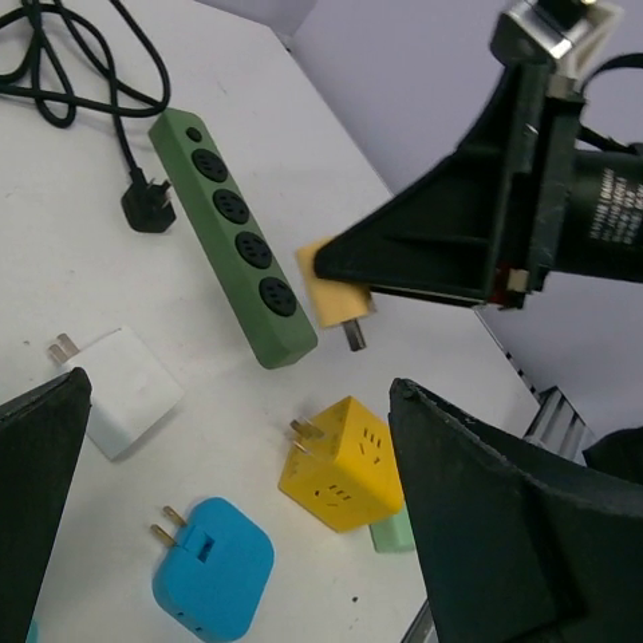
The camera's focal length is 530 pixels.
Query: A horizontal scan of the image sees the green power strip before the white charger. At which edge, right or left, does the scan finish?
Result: Left.
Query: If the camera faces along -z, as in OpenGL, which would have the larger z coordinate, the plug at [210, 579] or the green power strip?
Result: The plug.
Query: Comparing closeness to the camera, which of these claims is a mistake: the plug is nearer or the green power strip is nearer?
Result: The green power strip is nearer.
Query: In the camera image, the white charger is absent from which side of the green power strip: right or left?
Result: Right.
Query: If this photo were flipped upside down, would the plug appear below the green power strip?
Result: No.
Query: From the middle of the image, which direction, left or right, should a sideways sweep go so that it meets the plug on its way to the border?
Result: Left.
